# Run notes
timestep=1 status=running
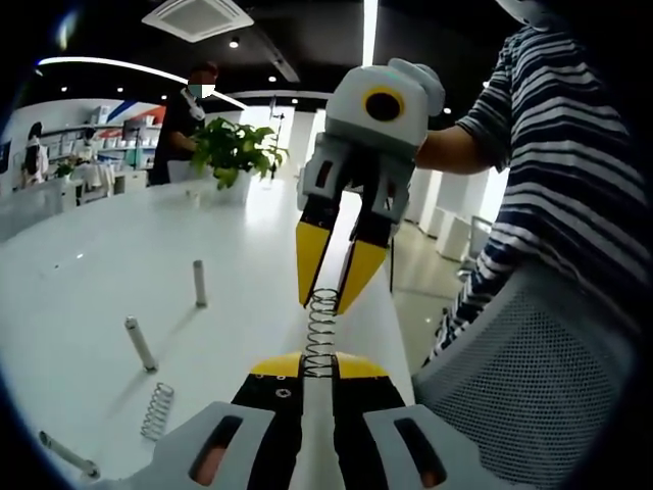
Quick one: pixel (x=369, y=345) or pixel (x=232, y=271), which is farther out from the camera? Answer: Pixel (x=232, y=271)
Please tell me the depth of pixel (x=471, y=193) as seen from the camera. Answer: 400cm
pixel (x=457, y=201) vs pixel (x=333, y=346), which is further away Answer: Pixel (x=457, y=201)
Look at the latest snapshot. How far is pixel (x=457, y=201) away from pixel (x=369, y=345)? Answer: 531cm
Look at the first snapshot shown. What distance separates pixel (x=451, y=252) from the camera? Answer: 344cm
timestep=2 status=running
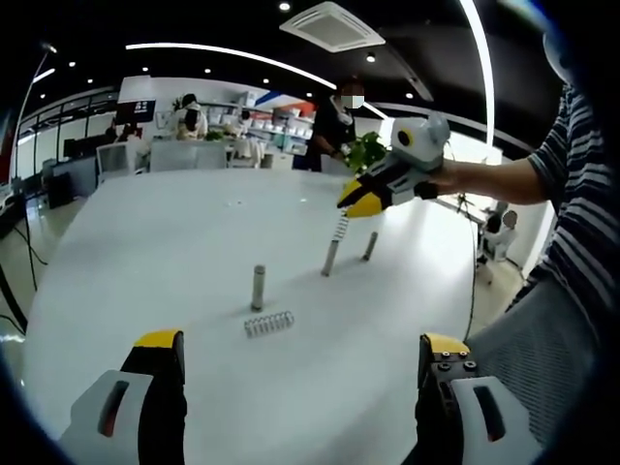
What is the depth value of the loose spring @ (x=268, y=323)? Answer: 21cm
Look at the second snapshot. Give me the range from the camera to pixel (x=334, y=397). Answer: 14cm
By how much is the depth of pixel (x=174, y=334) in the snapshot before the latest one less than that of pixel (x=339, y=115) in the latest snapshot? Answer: 123cm
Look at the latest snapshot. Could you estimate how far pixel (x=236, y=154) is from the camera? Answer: 256cm
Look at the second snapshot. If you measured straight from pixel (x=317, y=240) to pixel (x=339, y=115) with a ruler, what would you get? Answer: 141cm
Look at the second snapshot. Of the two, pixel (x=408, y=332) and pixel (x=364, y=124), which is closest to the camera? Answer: Pixel (x=408, y=332)
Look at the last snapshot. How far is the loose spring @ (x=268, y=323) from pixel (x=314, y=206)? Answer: 48cm
